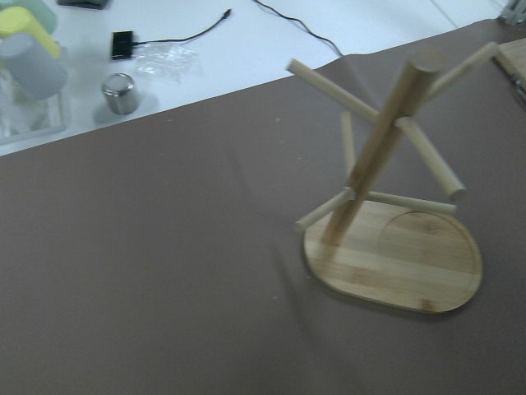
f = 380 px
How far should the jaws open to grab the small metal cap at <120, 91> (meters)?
0.058
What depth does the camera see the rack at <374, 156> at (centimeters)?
31.6
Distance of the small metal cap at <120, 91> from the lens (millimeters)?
673
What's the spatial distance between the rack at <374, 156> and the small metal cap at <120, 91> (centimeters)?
51.9
